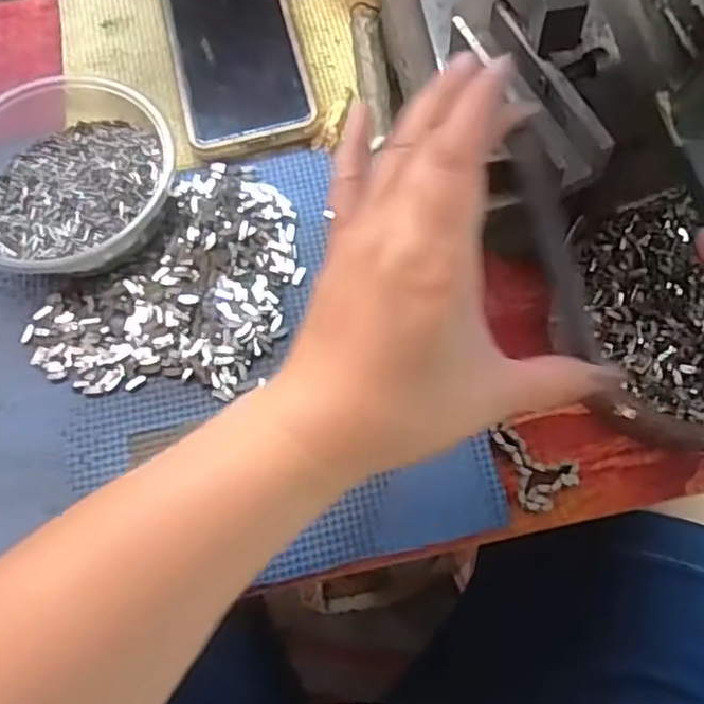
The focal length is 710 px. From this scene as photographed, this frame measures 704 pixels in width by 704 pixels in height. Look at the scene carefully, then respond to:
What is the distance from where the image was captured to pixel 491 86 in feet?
0.775

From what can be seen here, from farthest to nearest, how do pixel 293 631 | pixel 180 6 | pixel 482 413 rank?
pixel 293 631, pixel 180 6, pixel 482 413

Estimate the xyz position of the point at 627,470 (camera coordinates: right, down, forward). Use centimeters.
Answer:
(14.0, 6.0, 35.1)

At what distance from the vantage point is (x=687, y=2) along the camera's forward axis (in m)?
0.325

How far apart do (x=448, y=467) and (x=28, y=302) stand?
0.792 ft

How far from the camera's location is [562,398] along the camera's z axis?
0.880 feet

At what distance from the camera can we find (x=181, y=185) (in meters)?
0.408

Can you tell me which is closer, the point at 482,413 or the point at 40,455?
the point at 482,413

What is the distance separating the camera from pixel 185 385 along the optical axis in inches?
14.73

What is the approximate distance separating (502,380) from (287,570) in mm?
149

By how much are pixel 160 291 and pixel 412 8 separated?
197 millimetres

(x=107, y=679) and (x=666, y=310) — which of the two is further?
(x=666, y=310)

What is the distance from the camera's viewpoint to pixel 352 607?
104.9 centimetres

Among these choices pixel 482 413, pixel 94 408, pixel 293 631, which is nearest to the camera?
pixel 482 413

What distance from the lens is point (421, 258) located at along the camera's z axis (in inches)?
9.31

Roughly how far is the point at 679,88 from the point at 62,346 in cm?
34.1

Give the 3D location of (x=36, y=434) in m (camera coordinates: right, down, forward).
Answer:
(-0.156, 0.040, 0.372)

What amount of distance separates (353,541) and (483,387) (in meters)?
0.129

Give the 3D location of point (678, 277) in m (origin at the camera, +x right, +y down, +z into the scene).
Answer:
(0.171, -0.039, 0.357)

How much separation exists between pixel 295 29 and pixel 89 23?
13.7cm

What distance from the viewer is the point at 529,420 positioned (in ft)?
1.177

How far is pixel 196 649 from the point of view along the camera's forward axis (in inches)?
11.16

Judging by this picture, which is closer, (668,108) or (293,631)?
(668,108)
